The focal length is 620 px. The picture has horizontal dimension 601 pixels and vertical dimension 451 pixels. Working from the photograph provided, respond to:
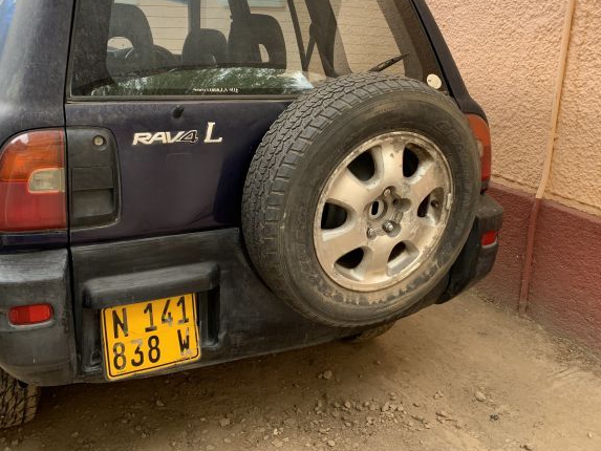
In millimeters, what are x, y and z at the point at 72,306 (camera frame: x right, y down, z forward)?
(-652, 232, 1773)

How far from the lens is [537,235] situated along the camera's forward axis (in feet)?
10.8

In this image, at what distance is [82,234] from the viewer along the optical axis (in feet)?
5.80

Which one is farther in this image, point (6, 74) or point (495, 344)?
point (495, 344)

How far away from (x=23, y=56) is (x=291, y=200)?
2.82 ft

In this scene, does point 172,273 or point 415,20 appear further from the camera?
point 415,20

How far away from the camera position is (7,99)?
171cm

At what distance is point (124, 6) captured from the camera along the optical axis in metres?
1.86

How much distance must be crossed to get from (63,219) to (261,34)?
37.0 inches

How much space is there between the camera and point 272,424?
8.05 feet

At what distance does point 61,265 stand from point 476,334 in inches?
88.8

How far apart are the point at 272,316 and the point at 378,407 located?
0.79 meters

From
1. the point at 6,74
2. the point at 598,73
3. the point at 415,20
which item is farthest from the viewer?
the point at 598,73

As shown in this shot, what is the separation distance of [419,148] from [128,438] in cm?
149

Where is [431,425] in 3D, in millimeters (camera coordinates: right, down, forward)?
(518, 790, 2503)

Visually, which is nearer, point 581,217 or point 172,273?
point 172,273

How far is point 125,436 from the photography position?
2335 millimetres

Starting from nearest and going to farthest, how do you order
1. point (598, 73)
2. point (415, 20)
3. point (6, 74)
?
point (6, 74) → point (415, 20) → point (598, 73)

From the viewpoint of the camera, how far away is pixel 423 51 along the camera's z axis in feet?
8.09

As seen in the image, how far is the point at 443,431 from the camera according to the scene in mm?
2469

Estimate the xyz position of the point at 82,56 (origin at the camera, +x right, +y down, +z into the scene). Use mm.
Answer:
(-632, -490, 1773)

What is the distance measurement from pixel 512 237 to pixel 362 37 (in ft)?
5.31

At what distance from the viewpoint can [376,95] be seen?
1.87 meters
